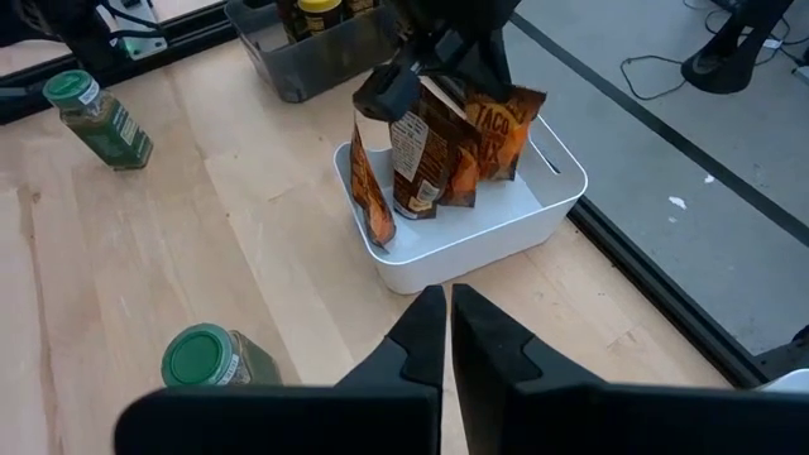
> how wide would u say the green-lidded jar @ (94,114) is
5.5 cm
